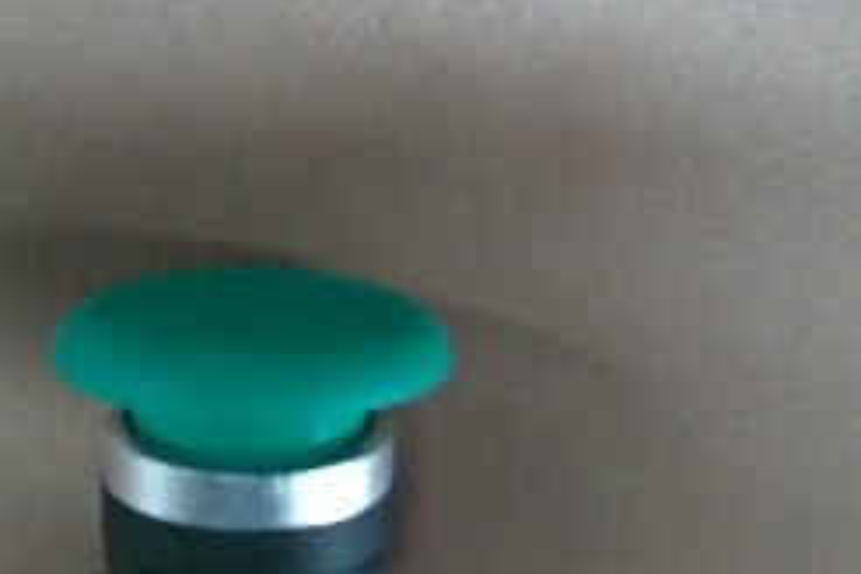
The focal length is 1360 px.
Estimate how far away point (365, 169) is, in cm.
14.4
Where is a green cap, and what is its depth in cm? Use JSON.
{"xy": [239, 365], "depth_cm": 12.5}
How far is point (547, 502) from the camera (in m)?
0.150
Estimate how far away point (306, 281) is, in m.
0.138
